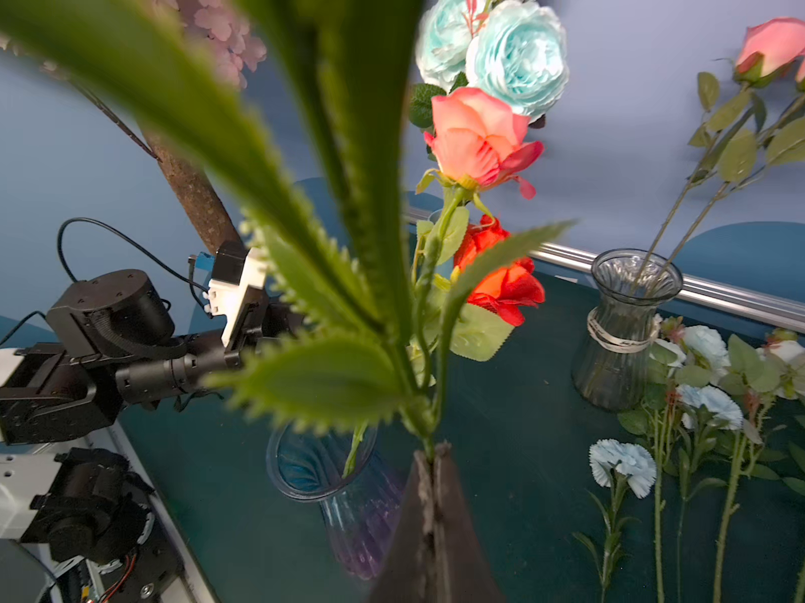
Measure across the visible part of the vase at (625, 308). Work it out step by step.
True size: about 21.3 cm
Edge pixels: (592, 403), (645, 251)
Apparent size = sqrt((645 - 592)^2 + (403 - 251)^2) = 161 px
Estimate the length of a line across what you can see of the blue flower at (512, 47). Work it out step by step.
True size: about 7.0 cm
Edge pixels: (481, 29), (567, 81)
Apparent size = sqrt((567 - 481)^2 + (81 - 29)^2) = 100 px
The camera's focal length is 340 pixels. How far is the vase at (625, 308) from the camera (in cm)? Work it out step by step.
Depth = focal length * true size / apparent size = 340 * 21.3 / 161 = 45.0 cm
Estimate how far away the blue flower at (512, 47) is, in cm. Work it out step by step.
Depth = focal length * true size / apparent size = 340 * 7.0 / 100 = 23.8 cm
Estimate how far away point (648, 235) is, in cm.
58.4
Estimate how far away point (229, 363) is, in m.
0.34
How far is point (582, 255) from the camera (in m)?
0.68
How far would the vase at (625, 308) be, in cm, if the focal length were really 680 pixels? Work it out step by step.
Depth = focal length * true size / apparent size = 680 * 21.3 / 161 = 90.0 cm
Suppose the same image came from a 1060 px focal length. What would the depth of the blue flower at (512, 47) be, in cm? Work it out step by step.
Depth = focal length * true size / apparent size = 1060 * 7.0 / 100 = 74.2 cm
